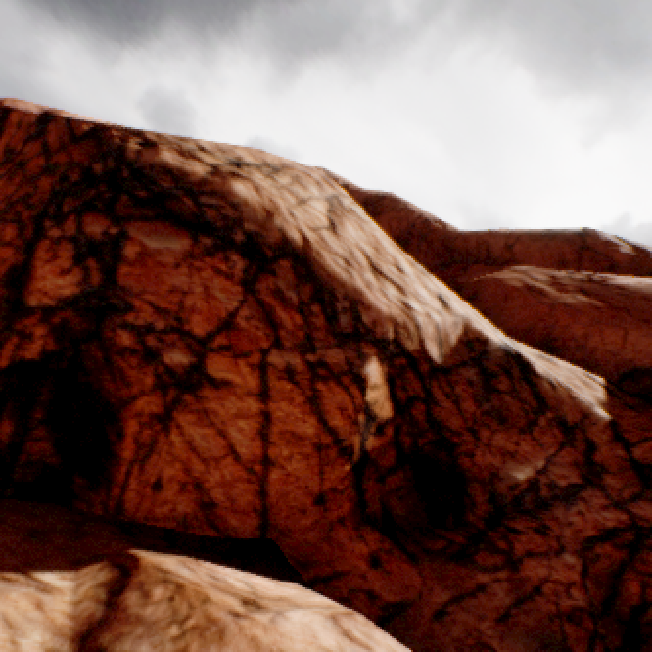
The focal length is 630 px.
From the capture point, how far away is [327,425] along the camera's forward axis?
27.8 ft

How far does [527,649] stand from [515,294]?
1102 centimetres

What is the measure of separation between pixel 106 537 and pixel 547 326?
40.6ft

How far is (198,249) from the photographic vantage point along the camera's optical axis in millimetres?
8811

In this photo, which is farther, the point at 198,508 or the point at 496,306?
the point at 496,306

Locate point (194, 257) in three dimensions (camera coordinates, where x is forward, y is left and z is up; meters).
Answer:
(8.74, 1.83, 0.90)

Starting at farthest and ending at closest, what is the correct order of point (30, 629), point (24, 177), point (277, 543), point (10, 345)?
1. point (24, 177)
2. point (277, 543)
3. point (10, 345)
4. point (30, 629)

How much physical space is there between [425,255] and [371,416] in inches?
598

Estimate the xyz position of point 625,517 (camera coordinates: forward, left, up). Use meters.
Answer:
(9.93, -4.67, -3.06)

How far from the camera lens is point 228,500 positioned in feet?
26.5

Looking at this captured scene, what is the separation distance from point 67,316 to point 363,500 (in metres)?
4.83

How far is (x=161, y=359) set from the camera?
8.06m

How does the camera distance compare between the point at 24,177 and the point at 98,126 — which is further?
the point at 98,126

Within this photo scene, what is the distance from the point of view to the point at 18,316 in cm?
786

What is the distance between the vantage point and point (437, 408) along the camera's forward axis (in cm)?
996

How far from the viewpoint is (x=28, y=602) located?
5.53 metres

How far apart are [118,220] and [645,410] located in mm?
9920

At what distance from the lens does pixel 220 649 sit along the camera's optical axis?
5.08 m

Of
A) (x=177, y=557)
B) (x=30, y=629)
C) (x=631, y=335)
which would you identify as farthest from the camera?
(x=631, y=335)

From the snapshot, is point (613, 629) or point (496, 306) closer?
point (613, 629)

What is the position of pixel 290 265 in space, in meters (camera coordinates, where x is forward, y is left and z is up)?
(9.22, 0.54, 0.82)

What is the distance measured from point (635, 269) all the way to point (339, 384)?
1512cm

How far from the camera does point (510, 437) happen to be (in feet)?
33.4
